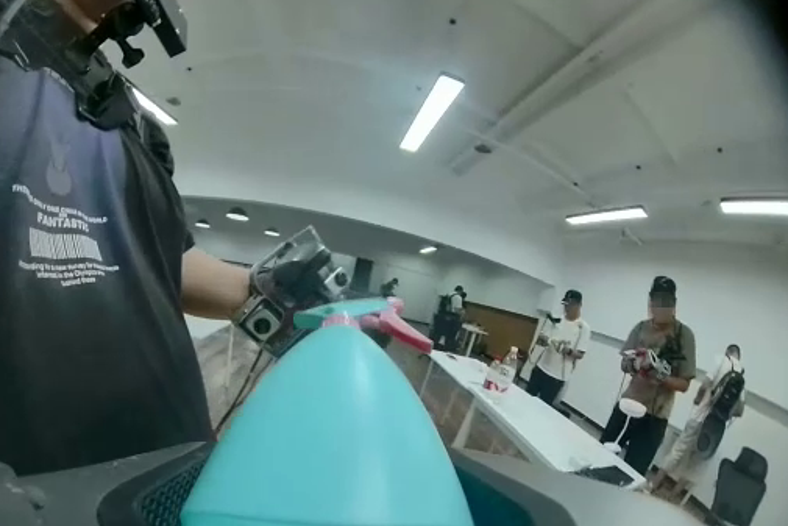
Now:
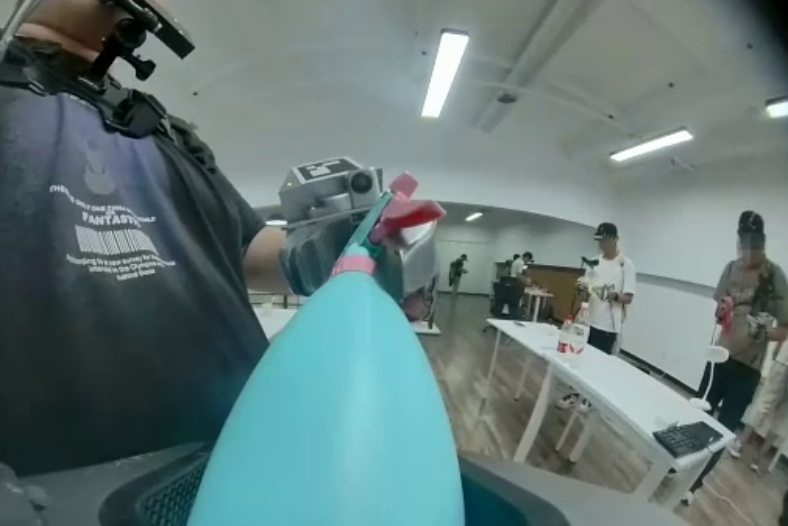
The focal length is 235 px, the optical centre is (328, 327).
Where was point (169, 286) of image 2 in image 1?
[108, 294]
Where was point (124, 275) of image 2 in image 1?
[67, 281]
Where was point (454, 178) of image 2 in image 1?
[417, 212]
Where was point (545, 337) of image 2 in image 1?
[473, 373]
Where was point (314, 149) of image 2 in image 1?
[292, 154]
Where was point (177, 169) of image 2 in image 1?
[135, 168]
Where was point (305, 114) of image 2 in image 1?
[291, 118]
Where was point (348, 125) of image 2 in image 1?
[330, 139]
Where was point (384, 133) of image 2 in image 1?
[362, 155]
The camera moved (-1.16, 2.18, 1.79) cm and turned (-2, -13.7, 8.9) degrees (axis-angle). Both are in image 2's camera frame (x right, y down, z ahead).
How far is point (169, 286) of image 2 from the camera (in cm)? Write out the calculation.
Match in image 1: (108, 294)
Lens distortion: too large to triangulate
Depth by eye ~ 14.1 cm
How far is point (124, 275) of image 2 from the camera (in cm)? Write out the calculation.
Match in image 1: (67, 281)
Lens distortion: too large to triangulate
Depth by eye ~ 11.0 cm
